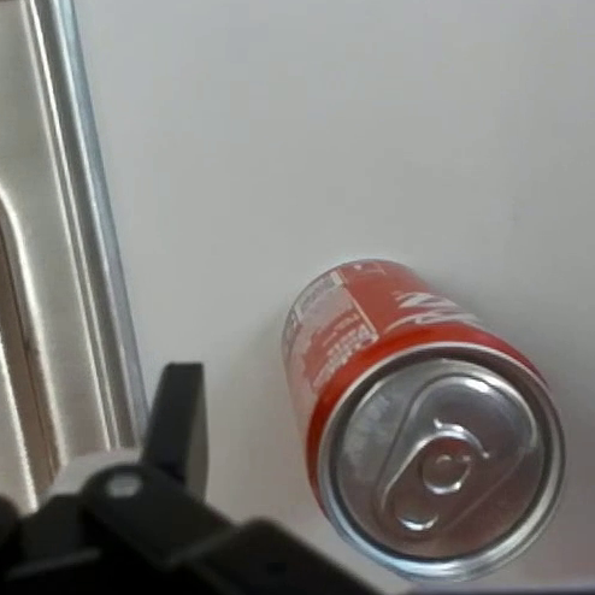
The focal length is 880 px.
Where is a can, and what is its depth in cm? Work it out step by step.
Position in the image: (420, 400)
Endpoints: (305, 442), (547, 390)
Size in pixels = √((547 - 305)² + (442 - 390)²) = 248 px
True size ≈ 5.6 cm
Depth = focal length × true size / size in pixels = 880 × 5.6 / 248 = 19.9 cm
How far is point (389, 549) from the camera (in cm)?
19.3
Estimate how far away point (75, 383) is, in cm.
28.6
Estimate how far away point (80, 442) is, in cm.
29.0
